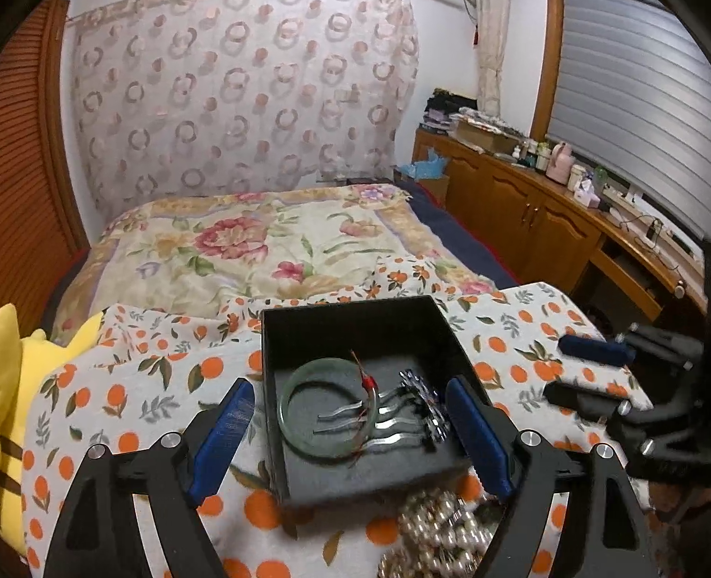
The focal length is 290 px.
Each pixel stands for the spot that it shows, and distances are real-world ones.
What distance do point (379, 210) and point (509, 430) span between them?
1127 millimetres

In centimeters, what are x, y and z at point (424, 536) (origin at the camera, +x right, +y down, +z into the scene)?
(4.1, 14.1, 11.7)

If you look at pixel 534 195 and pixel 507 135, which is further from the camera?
pixel 507 135

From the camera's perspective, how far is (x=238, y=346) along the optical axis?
0.232m

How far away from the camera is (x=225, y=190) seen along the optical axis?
1.723 m

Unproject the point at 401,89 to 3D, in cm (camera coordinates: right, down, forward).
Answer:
(32.5, -140.4, 166.5)

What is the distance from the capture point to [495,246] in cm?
150.8

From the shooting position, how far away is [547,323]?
300 mm

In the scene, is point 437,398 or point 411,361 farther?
point 411,361

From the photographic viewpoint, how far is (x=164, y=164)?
142.5 cm

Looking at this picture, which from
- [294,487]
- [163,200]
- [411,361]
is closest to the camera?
[294,487]

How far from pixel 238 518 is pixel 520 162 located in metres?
1.913

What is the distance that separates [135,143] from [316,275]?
5.302 ft

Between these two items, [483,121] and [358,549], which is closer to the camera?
[358,549]

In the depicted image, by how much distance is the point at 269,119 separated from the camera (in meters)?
1.549

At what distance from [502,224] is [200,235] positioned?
1.460 meters

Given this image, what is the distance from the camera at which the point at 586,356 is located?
14.5cm

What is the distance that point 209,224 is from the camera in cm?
97.0

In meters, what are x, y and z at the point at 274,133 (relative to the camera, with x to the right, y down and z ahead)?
(-0.517, -1.008, 1.626)

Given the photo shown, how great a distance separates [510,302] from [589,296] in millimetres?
1405

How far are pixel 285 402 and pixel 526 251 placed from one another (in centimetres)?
148.6

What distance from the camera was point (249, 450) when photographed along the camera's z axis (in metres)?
0.165

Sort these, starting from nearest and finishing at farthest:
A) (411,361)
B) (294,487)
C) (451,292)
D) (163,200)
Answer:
(294,487) < (411,361) < (451,292) < (163,200)
